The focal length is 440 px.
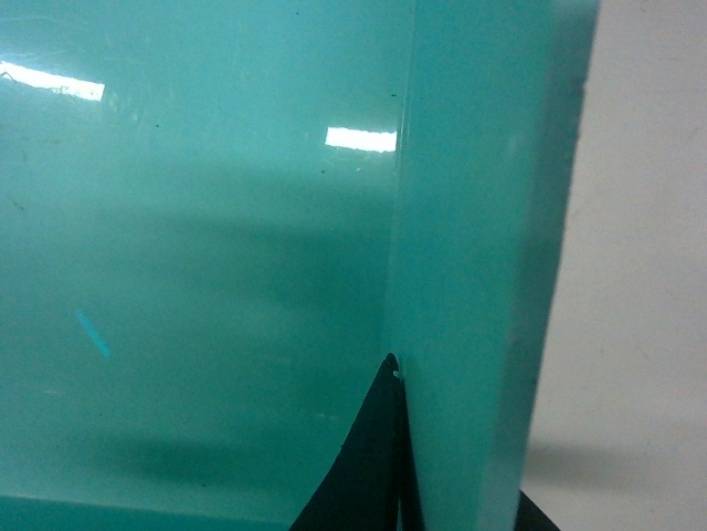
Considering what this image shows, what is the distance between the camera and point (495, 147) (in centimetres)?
6.2

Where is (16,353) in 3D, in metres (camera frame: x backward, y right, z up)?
(-0.143, -0.112, -0.026)

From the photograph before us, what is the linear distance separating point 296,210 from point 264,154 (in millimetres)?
19

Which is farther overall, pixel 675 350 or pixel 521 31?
pixel 675 350

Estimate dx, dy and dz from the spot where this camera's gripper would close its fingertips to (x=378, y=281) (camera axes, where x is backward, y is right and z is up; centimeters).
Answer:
(-3.6, -0.4, 2.1)

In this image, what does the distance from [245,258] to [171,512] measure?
92 mm

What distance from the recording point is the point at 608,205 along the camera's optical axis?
0.13m

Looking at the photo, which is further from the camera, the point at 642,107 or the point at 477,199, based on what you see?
the point at 642,107

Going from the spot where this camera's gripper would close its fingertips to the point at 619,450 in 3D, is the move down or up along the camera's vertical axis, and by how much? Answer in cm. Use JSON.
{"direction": "down", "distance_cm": 3.5}

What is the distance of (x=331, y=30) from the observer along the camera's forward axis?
129 millimetres

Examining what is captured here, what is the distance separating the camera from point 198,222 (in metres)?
0.14

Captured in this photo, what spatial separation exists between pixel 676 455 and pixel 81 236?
20.5 centimetres

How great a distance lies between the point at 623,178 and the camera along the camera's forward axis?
12.8 cm

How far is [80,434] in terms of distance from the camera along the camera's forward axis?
14.8 centimetres

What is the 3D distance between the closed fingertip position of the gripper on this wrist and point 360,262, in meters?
0.05

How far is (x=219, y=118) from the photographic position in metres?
0.13

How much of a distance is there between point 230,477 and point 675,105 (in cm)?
18.0

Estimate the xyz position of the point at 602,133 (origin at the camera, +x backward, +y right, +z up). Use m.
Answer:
(-0.127, 0.070, 0.041)

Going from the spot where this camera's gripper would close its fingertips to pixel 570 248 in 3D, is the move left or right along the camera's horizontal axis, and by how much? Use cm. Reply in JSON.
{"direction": "right", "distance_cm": 5.3}

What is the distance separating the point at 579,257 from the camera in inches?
5.19

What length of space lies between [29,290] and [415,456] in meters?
0.13

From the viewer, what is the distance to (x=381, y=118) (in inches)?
5.22

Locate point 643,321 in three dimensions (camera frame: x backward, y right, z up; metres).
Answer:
(-0.136, 0.087, -0.014)

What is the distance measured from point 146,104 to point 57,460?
12.2 centimetres
